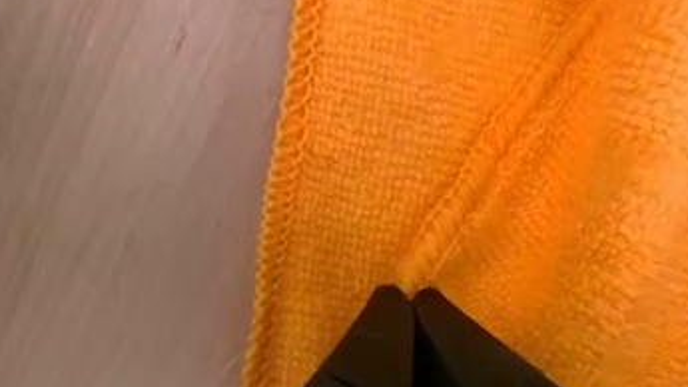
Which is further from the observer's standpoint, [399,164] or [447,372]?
[399,164]

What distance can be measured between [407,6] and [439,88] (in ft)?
0.047

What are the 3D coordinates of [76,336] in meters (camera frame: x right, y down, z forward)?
(-0.046, 0.025, 0.111)

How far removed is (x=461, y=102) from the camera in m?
0.108

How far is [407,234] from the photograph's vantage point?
0.109 metres

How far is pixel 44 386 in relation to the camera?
112 millimetres

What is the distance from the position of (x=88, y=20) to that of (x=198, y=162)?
2.9 cm

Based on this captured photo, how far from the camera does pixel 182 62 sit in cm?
10.9

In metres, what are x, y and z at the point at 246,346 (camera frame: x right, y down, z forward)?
(-0.017, 0.027, 0.114)

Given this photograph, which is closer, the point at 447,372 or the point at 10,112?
the point at 447,372

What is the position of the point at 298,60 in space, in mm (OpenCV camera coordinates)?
(-7, -22, 107)

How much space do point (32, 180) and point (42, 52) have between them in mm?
21

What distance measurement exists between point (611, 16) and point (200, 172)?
73mm

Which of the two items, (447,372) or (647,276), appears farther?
(647,276)

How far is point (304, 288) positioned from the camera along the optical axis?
109mm

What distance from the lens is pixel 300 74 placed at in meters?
0.107

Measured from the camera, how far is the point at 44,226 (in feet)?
0.359

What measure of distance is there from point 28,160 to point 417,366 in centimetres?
7.2

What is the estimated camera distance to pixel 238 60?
0.361 ft

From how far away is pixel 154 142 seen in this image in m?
0.110

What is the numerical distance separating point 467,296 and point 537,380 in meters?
0.038
